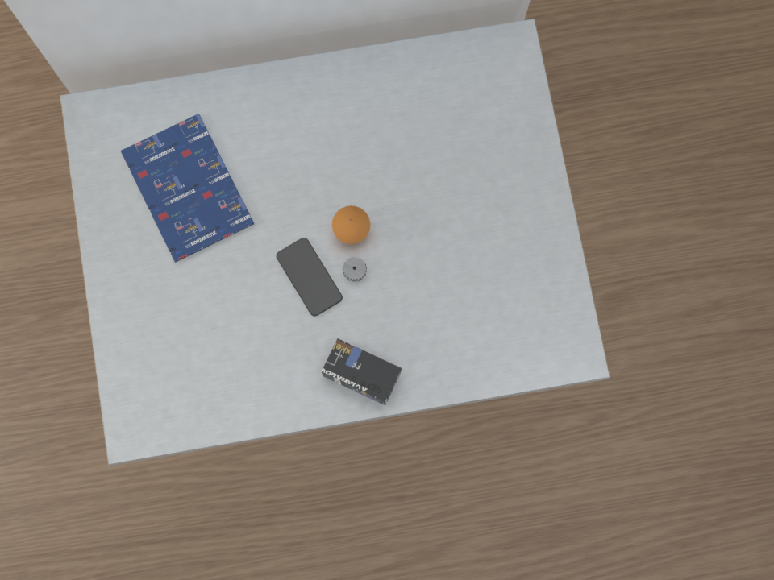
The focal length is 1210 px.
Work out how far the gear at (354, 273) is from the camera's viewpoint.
2.31 m
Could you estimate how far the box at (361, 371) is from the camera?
2.22 m
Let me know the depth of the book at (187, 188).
2.35 m
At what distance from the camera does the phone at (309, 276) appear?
2.32 m
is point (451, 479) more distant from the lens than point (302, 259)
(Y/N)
Y
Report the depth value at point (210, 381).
2.28 m
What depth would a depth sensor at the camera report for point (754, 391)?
3.23 m
